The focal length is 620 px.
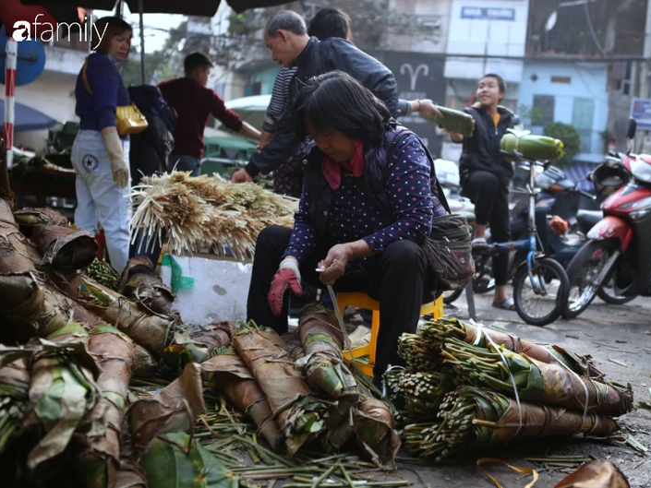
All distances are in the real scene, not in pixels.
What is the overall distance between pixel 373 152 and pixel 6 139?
361 cm

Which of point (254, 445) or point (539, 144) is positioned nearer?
point (254, 445)

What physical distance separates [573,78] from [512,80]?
285 cm

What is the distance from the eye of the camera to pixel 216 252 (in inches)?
146

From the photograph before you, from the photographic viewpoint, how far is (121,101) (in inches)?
171

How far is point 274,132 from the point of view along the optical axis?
3.89 m

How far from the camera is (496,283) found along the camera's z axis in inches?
230

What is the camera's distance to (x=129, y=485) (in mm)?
1540

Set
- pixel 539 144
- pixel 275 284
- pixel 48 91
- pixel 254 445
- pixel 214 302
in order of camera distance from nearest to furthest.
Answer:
pixel 254 445, pixel 275 284, pixel 214 302, pixel 539 144, pixel 48 91

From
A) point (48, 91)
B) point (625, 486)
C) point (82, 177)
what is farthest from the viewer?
point (48, 91)

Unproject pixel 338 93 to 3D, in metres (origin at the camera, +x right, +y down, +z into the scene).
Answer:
(0.05, -0.61, 2.53)

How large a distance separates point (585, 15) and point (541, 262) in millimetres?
26553

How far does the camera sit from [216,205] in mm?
3903

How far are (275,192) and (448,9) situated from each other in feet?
87.9

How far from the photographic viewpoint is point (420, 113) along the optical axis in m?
4.39

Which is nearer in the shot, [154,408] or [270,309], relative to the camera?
[154,408]

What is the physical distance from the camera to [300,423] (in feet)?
6.16

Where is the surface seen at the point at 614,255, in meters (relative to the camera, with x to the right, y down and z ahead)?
(2.55, 0.11, 5.46)

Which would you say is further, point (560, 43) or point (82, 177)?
point (560, 43)

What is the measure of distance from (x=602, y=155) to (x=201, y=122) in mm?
26090

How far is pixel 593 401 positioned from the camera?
2.25 metres

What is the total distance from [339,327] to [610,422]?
1121 mm

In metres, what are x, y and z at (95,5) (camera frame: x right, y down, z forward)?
(-2.06, -2.14, 5.55)
